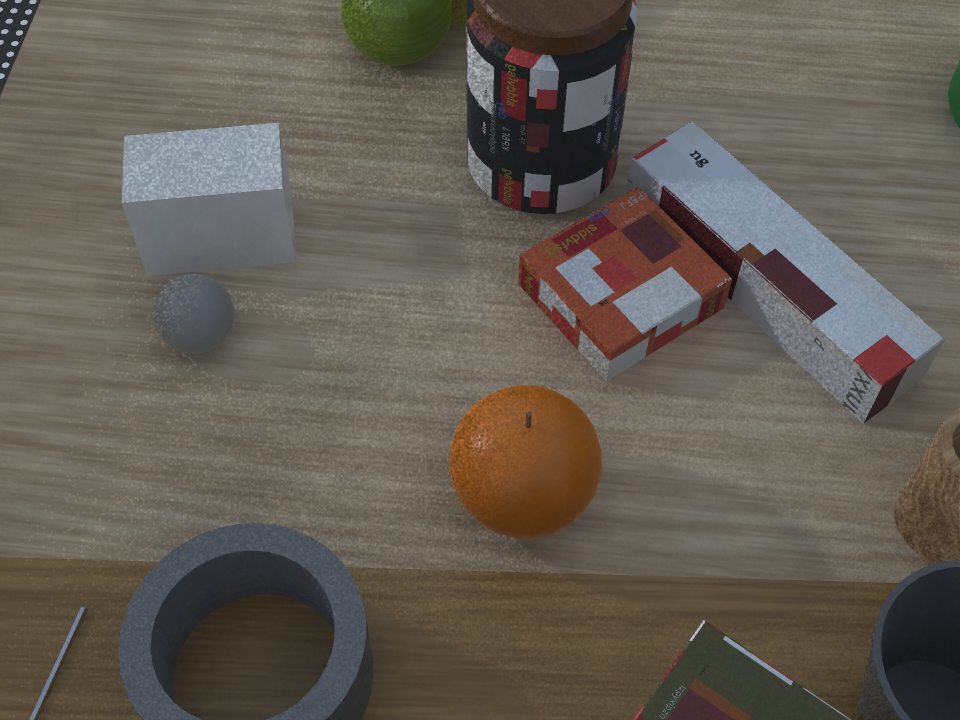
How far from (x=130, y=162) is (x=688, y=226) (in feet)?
0.96

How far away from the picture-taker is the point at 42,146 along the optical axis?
750mm

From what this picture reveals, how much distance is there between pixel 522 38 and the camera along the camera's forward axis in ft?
2.03

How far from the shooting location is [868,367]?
62.5 cm

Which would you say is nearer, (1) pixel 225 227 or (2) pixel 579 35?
(2) pixel 579 35

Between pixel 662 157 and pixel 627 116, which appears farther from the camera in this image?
pixel 627 116

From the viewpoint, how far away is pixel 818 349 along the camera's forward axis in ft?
2.12

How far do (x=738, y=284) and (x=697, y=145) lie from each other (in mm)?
83

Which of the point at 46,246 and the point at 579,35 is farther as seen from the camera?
the point at 46,246

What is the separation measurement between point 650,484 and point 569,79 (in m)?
0.20

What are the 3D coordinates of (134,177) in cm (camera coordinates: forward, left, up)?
(65.7, 17.5, 9.3)

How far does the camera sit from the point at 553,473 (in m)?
0.57

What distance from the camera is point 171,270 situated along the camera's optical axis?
69.8 cm

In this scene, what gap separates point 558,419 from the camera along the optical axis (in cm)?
57.8

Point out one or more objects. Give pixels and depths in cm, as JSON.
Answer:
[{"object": "box", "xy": [623, 282], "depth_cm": 66.4}, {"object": "block", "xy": [209, 198], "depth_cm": 65.3}]

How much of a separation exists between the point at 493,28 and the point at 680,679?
34.0cm

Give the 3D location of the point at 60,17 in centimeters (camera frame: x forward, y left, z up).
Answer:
(80.9, 26.2, 21.4)

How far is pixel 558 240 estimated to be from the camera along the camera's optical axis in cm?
67.9
